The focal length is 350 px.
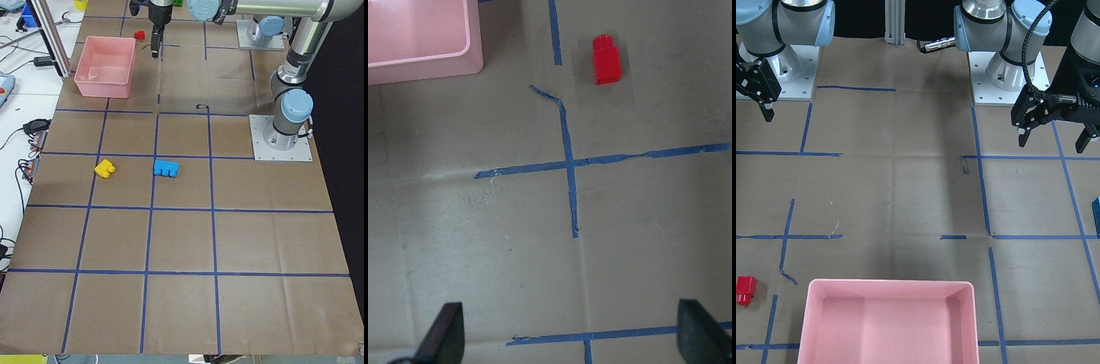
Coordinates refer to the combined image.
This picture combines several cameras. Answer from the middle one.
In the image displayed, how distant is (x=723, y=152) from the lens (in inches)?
18.62

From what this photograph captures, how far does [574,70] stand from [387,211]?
1.076 ft

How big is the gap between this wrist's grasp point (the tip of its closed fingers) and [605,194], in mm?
331

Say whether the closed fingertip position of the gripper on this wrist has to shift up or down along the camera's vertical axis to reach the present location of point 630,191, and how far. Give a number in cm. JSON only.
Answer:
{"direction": "up", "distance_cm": 4.5}

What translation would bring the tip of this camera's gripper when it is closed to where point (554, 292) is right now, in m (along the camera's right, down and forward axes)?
(-0.003, 0.095, 0.329)

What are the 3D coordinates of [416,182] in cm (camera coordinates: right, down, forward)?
(-18.9, 0.1, 49.4)

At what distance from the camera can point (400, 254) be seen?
49.8 centimetres

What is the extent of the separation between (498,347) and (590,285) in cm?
15.8

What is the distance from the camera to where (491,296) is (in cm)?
49.3

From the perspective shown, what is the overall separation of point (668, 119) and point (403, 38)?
0.379 metres

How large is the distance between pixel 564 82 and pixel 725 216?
28.1cm

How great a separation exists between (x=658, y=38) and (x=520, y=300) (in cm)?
40.2

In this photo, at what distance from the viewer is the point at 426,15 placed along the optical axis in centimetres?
48.2

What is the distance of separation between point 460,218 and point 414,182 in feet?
0.274

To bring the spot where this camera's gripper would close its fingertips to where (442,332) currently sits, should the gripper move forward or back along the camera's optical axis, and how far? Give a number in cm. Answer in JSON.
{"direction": "back", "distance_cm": 4.1}

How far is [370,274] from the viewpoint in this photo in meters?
0.501

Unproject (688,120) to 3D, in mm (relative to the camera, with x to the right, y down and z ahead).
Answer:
(184, -82, 474)

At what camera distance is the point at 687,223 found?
478mm

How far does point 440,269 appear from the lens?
496 mm

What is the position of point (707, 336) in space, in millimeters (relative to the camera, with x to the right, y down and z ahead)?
(53, 52, 120)

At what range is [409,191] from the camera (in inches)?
19.46

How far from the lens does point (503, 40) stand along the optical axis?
48.1 centimetres
